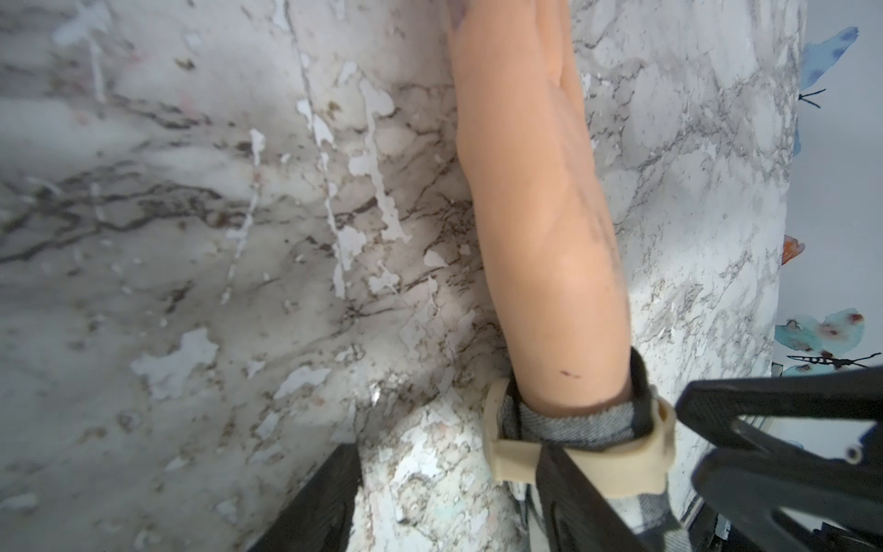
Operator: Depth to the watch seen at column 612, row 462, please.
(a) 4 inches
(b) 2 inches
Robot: a
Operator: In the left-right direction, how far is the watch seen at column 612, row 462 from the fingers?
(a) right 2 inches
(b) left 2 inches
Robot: a
